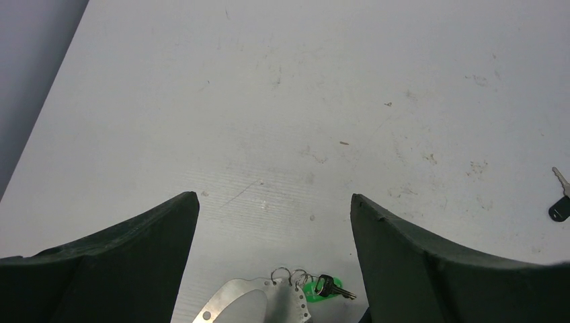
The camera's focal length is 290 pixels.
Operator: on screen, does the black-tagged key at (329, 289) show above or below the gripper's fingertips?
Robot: below
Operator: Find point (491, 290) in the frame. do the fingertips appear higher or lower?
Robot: higher
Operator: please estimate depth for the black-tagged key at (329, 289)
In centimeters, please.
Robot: 34.1 cm
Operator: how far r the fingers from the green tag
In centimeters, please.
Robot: 23.9 cm
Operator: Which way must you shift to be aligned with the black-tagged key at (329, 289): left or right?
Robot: right
